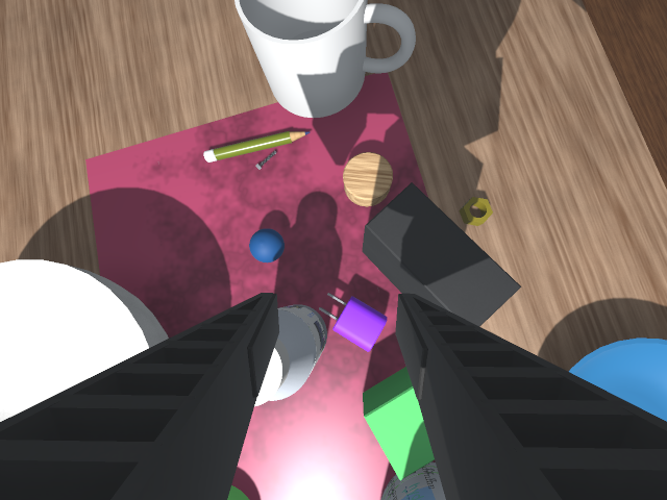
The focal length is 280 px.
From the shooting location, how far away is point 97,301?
222 mm

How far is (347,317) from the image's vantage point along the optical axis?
200 millimetres

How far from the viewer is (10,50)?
0.290 metres

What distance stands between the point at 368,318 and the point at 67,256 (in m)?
0.271

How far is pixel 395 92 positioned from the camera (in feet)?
0.810

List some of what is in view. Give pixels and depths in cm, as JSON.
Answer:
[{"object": "bolt", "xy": [265, 160], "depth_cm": 24.4}, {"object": "box", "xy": [435, 258], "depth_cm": 12.9}, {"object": "cube", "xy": [398, 423], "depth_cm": 17.2}, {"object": "plug", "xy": [359, 322], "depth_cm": 19.9}, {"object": "nut", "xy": [482, 207], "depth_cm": 22.2}, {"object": "bottle", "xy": [293, 352], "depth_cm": 14.1}]

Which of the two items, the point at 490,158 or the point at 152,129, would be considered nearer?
the point at 490,158

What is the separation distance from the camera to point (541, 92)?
23.6cm

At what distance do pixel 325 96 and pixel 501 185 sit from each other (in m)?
0.159

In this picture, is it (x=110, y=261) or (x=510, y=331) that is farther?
(x=110, y=261)

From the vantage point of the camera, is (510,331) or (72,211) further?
(72,211)

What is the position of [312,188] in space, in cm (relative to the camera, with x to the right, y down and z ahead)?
(-1.8, -5.3, 24.1)

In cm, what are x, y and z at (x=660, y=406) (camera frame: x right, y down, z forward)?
(22.5, 10.8, 19.4)

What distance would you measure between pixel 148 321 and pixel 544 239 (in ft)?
0.945

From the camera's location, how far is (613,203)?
0.219 meters

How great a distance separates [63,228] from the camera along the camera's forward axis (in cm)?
25.6

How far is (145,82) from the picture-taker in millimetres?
270

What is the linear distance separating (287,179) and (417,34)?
176 mm
